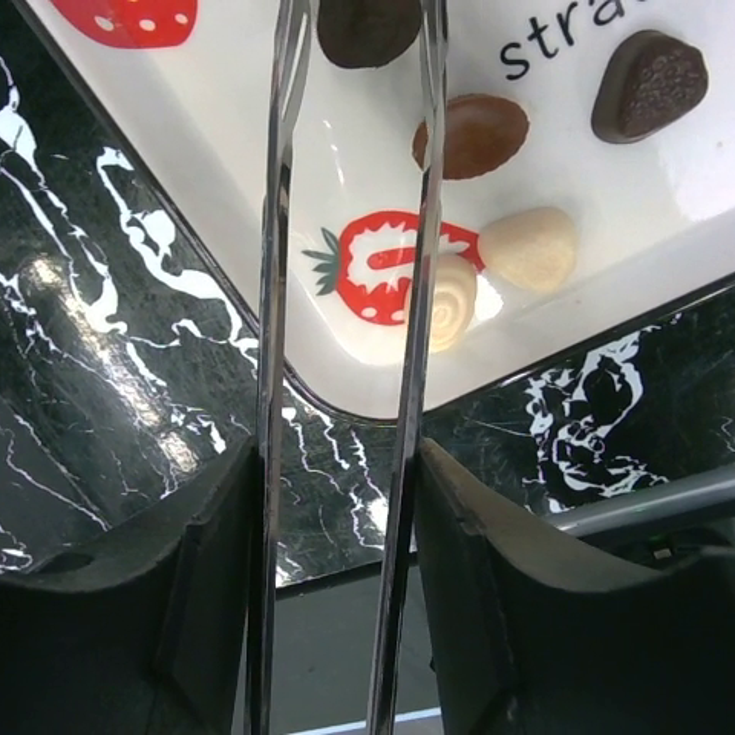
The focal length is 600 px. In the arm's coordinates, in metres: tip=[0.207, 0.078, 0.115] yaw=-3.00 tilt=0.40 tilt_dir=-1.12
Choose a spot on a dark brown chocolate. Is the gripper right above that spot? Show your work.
Dark brown chocolate: pixel (363, 34)
Where the gripper would land: (369, 302)
Gap right in the image ≈ -0.002 m
Gap up in the image ≈ 0.093 m
Image right, in the arm's axes = (cos(yaw), sin(yaw)) = (cos(-3.00), sin(-3.00)) = (-0.990, -0.141)
Image up, in the arm's axes = (-sin(yaw), cos(yaw)) = (0.141, -0.990)
Move = gap right * image right + gap up * image up = -0.002 * (-0.990, -0.141) + 0.093 * (0.141, -0.990) = (0.015, -0.092) m
New position = tip + move = (0.207, 0.078) + (0.015, -0.092) = (0.222, -0.014) m
Length of the move = sqrt(0.015^2 + (-0.092)^2) = 0.093 m
Lined up (within 0.02 m)? 0.093 >= 0.02, so no
